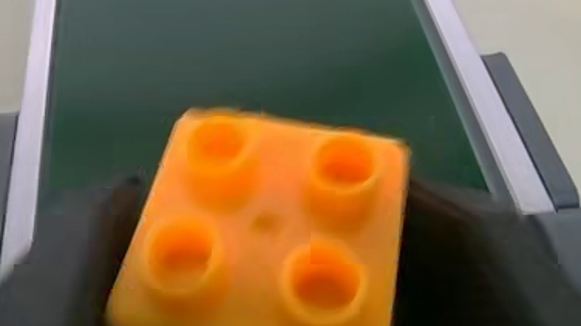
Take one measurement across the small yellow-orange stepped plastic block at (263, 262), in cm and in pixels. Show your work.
Physical size ~ 3.3 cm
Opposite edges: (132, 242), (395, 283)
Apparent size = sqrt((395 - 132)**2 + (283 - 242)**2) = 266 px
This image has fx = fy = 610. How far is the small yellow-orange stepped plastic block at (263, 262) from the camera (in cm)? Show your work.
Distance from the camera = focal length * physical size / apparent size = 610 * 3.3 / 266 = 7.6 cm
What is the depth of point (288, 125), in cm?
8.6
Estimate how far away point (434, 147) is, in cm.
10.6
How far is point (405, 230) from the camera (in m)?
0.09
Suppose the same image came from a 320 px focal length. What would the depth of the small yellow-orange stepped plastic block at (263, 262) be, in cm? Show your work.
Distance from the camera = focal length * physical size / apparent size = 320 * 3.3 / 266 = 4.0 cm
